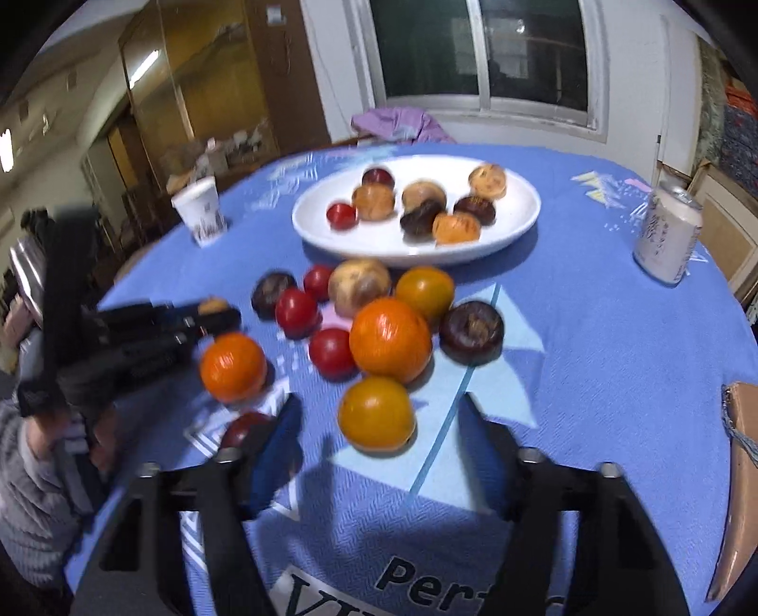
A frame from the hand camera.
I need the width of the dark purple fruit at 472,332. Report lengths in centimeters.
About 4.0 cm.
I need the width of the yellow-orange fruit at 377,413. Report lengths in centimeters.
About 3.6 cm.
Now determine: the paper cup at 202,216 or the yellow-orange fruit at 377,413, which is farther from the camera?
The paper cup.
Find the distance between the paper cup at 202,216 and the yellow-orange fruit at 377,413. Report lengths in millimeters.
About 376 mm.
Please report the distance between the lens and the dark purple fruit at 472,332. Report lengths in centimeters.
About 16.5 cm.
